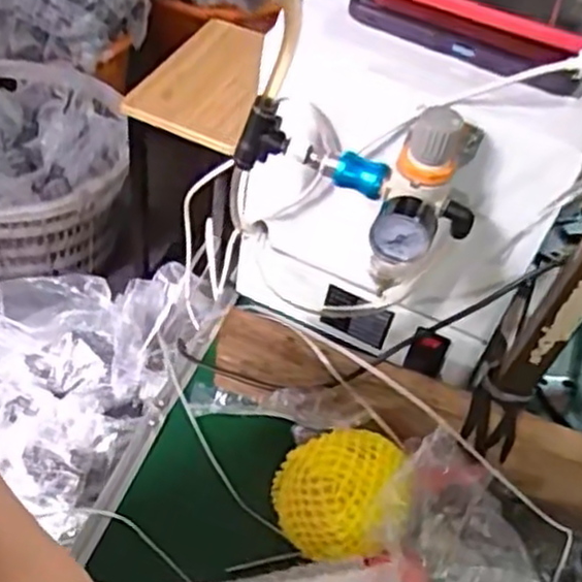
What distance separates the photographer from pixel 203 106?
141.3 cm

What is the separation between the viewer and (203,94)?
1.41 metres

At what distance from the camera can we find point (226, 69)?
142.5 centimetres

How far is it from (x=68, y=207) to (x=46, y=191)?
14.0 cm

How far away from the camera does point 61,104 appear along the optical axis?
5.407 ft

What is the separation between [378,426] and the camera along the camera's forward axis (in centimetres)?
59.3

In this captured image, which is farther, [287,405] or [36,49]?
[36,49]

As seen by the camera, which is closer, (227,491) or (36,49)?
(227,491)

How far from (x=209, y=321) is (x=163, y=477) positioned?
0.565 feet

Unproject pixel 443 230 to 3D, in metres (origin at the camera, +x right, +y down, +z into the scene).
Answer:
(0.105, -0.038, 0.566)

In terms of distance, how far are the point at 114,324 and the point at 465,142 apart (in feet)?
1.72

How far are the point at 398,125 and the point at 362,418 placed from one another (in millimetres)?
212

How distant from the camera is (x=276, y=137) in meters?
0.55

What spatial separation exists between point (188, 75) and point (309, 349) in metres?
0.91

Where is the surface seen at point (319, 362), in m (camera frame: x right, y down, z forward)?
(0.022, 0.060, 0.622)

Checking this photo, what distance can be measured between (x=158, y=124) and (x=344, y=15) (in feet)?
2.63

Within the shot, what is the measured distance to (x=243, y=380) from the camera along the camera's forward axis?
650mm

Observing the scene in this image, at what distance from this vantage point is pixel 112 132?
161.9cm

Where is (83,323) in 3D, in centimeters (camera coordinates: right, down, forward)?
(-25.0, 4.0, 90.2)

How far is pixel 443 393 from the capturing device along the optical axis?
611 millimetres
